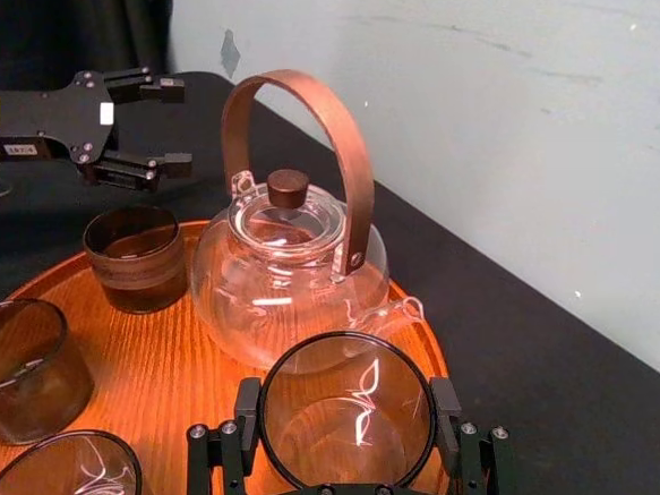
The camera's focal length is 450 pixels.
Input: Compare the spot at (358, 224) with the spot at (258, 203): which one is closer to the camera?
Output: The spot at (358, 224).
Input: What's the depth to the spot at (380, 44)?
Output: 459 millimeters.
Input: Check if the spot at (403, 207) is closer to camera than the spot at (309, 467). (Y/N)
Output: N.
